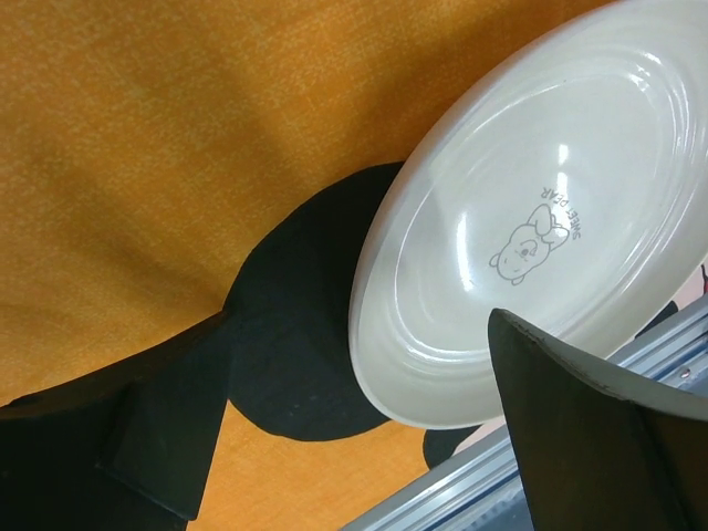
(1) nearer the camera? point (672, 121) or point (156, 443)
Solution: point (156, 443)
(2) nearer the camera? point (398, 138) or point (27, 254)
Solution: point (27, 254)
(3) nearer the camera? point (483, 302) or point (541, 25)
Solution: point (541, 25)
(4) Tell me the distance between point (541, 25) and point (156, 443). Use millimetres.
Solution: 161 millimetres
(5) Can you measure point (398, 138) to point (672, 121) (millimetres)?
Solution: 126 millimetres
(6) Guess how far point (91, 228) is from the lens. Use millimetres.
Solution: 119 millimetres
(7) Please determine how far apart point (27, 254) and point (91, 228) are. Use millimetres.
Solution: 18 millimetres
